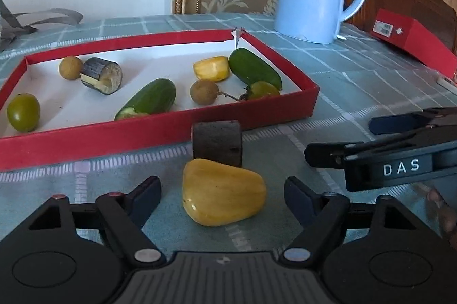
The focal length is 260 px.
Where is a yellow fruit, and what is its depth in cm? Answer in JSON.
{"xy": [218, 193], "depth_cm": 14.1}
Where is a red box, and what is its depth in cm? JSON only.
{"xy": [400, 30], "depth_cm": 55.6}
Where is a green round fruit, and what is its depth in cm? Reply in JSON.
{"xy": [24, 109], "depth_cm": 17.1}
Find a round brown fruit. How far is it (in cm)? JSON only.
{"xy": [71, 66], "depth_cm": 25.7}
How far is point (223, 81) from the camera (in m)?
0.296
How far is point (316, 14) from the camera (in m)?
0.487
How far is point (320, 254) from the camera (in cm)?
5.9
